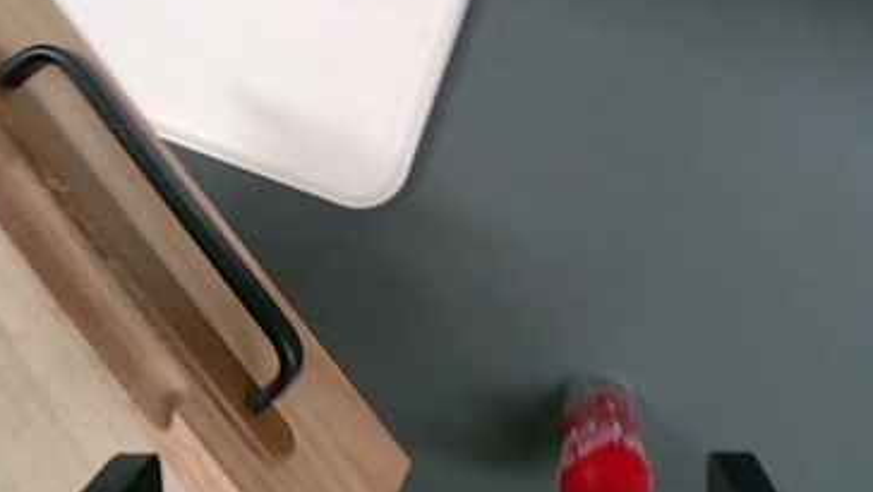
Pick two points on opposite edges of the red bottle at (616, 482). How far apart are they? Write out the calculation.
Physical span ≈ 5.0 cm
Edge pixels: (560, 482), (651, 482)
Apparent span = 651 − 560 = 91 px
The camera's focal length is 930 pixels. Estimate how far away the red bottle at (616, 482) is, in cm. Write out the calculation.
Distance = focal length × physical span / apparent span = 930 × 5.0 / 91 = 51.1 cm
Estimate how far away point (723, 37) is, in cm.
59.5
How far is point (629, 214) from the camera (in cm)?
61.3
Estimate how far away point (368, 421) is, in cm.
46.9
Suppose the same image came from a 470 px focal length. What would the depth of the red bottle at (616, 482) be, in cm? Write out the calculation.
Distance = focal length × physical span / apparent span = 470 × 5.0 / 91 = 25.8 cm
